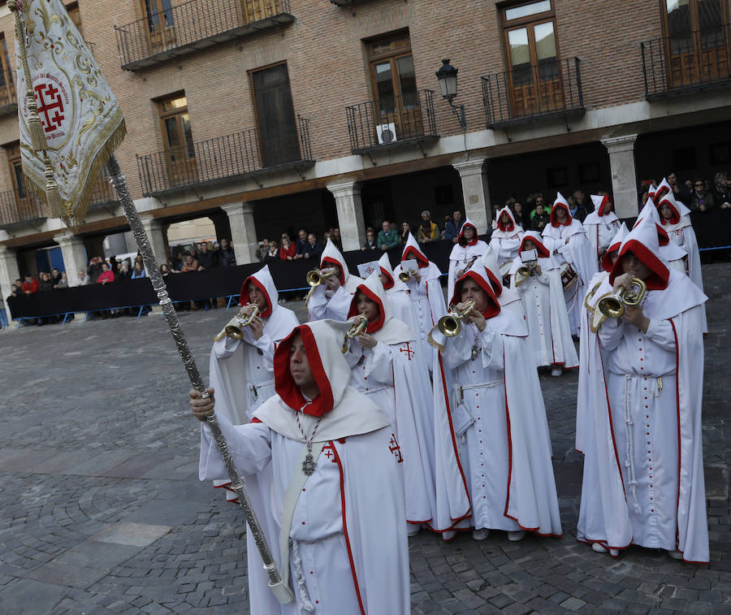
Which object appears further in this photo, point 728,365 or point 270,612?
point 728,365

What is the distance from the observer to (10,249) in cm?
2919

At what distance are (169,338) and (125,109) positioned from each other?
36.9 feet

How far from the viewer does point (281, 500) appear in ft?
10.9

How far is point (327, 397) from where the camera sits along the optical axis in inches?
125

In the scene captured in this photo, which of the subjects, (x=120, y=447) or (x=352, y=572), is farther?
(x=120, y=447)

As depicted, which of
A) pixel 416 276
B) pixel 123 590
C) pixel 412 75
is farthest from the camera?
pixel 412 75

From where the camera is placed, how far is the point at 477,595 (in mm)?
4270

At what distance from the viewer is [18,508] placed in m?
6.72

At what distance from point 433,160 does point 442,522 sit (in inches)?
612

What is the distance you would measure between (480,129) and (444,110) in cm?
118

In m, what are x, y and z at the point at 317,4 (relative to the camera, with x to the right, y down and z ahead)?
(-1.41, -8.99, 20.02)

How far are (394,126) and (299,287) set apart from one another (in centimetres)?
546

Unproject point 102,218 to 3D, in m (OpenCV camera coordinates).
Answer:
(-9.87, -3.33, 25.34)

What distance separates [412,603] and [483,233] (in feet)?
51.2

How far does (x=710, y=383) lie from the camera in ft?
25.1

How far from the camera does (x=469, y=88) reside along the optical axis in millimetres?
18578

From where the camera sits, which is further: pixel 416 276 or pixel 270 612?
pixel 416 276

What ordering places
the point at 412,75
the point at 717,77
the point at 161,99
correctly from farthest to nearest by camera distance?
1. the point at 161,99
2. the point at 412,75
3. the point at 717,77

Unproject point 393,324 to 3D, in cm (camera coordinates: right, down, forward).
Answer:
(24, 15, 576)

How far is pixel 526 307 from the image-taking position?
9641 millimetres

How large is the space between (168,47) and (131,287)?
27.2 feet

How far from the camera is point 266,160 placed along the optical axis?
2211 cm
